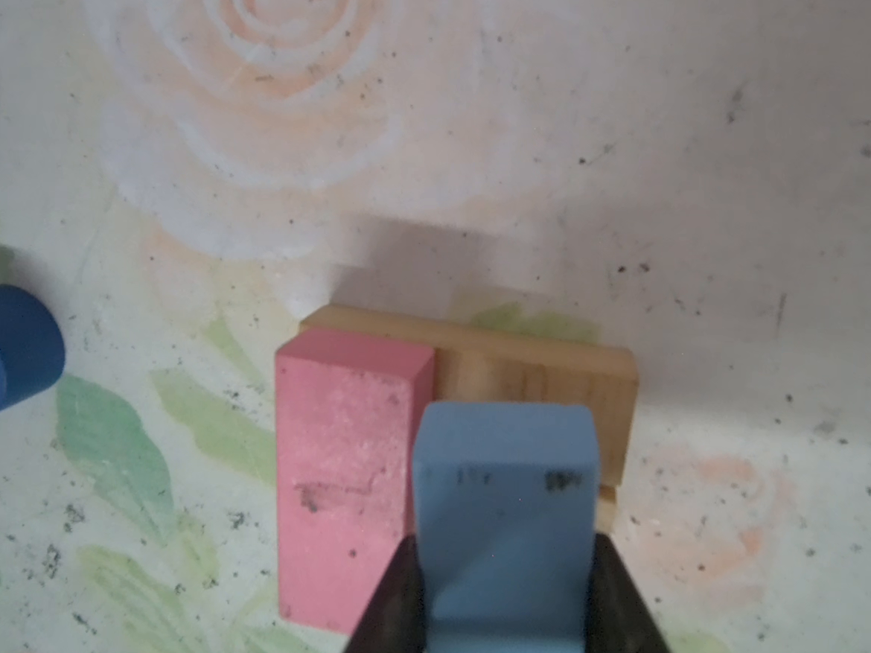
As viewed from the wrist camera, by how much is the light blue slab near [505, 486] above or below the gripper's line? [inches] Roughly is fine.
1 up

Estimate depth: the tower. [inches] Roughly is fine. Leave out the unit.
4

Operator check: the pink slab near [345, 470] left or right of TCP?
left

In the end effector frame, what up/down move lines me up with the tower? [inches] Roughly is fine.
1 up

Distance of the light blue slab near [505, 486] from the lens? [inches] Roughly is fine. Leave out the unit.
3

